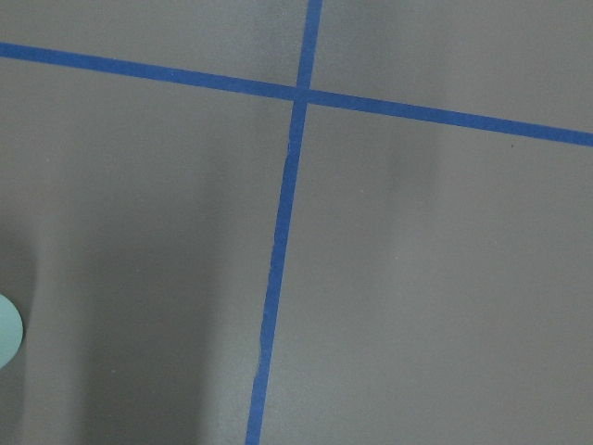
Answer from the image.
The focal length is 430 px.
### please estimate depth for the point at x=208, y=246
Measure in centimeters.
about 30.4 cm

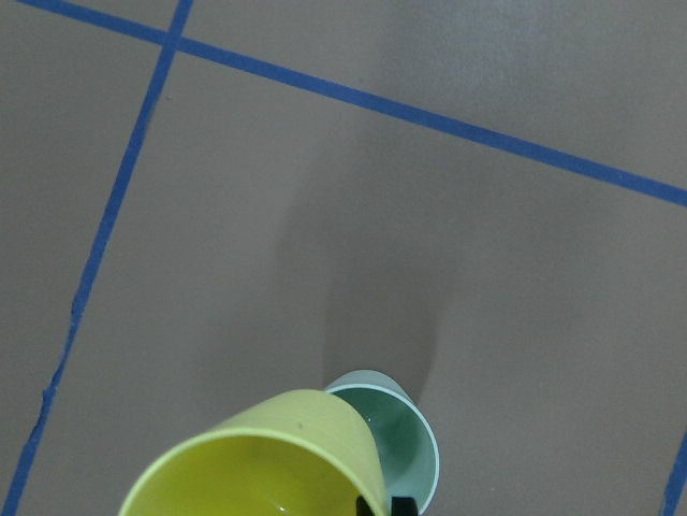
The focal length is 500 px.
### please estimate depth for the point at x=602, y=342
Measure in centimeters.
about 31.3 cm

